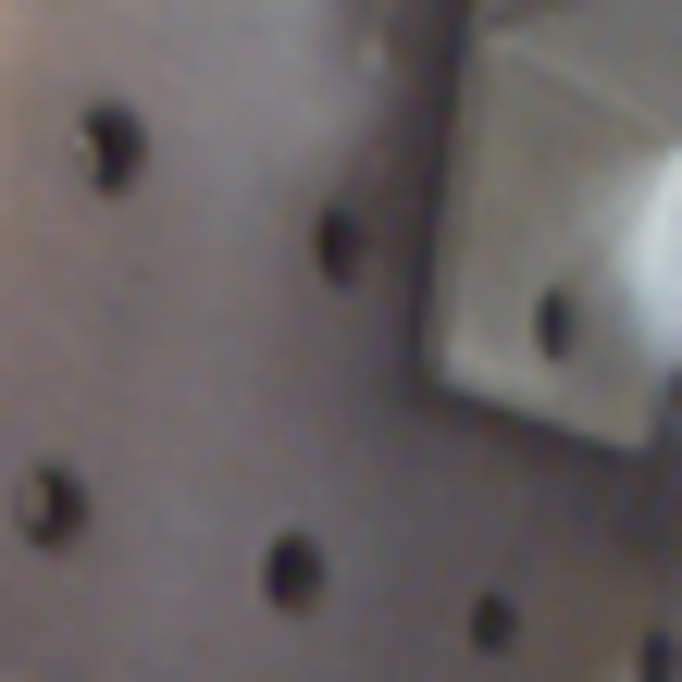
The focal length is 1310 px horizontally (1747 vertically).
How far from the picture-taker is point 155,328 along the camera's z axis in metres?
0.118

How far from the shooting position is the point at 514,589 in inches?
5.43

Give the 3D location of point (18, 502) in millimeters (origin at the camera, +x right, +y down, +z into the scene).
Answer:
(-28, 10, 112)

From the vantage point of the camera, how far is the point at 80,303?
0.375ft

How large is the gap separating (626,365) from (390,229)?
0.030 m

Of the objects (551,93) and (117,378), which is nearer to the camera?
(117,378)

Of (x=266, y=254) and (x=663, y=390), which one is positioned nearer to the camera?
(x=266, y=254)

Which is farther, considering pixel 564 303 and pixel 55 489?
pixel 564 303

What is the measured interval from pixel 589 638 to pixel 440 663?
0.067 feet

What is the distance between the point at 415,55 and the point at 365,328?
0.072ft

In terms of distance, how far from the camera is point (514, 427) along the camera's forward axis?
138 millimetres

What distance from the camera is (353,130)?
129 millimetres

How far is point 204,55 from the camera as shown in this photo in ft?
0.396

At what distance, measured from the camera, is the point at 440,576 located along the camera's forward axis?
0.133 meters

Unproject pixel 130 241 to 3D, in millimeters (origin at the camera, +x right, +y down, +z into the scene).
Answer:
(-19, -7, 117)

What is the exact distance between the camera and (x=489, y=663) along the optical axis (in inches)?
5.36

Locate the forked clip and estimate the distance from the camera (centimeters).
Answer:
(589, 80), 13.6 centimeters

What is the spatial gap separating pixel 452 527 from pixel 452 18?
4.0cm
